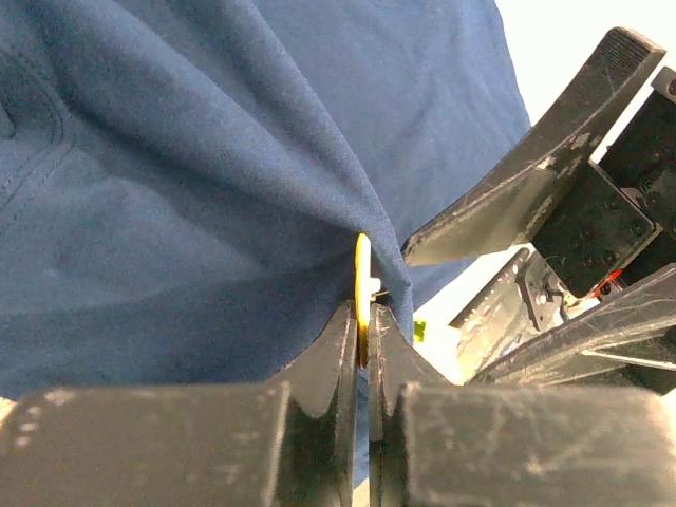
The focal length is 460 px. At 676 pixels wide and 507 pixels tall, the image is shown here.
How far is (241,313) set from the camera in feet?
0.59

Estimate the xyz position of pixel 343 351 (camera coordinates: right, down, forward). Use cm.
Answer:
(0.1, 2.1, 9.8)

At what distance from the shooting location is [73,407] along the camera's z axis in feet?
0.11

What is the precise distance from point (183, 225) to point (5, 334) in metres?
0.07

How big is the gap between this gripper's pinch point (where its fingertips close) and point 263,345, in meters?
0.05

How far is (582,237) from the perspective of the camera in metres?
0.20

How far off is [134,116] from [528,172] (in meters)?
0.14

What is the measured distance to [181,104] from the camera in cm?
15.3

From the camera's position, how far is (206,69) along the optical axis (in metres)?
0.16

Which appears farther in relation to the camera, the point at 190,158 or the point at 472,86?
the point at 472,86

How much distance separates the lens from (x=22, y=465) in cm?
3.2

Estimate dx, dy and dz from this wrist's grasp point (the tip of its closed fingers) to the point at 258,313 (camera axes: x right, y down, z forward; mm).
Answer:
(-37, 5, 31)

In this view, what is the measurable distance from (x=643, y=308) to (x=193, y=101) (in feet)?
0.52

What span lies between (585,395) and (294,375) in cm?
6.0

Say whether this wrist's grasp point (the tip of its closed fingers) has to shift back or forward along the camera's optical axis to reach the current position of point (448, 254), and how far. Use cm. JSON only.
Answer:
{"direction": "forward", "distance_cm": 4.4}

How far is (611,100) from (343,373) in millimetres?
147

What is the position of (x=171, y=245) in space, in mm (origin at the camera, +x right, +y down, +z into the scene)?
(-60, -3, 168)

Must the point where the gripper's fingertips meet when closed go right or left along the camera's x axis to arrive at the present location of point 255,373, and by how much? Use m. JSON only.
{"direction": "left", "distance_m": 0.039}

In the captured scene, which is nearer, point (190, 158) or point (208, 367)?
point (190, 158)

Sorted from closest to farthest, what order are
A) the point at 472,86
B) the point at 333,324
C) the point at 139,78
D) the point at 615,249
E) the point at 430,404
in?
the point at 430,404, the point at 333,324, the point at 139,78, the point at 615,249, the point at 472,86

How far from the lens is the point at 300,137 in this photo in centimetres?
16.9

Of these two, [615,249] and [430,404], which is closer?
[430,404]

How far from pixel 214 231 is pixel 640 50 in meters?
0.17

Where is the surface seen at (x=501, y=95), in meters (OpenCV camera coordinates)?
(0.161, -0.155, 0.438)

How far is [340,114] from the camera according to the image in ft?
0.95

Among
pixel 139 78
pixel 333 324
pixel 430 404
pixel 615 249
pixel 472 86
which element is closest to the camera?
pixel 430 404

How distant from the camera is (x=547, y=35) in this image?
20.72 inches
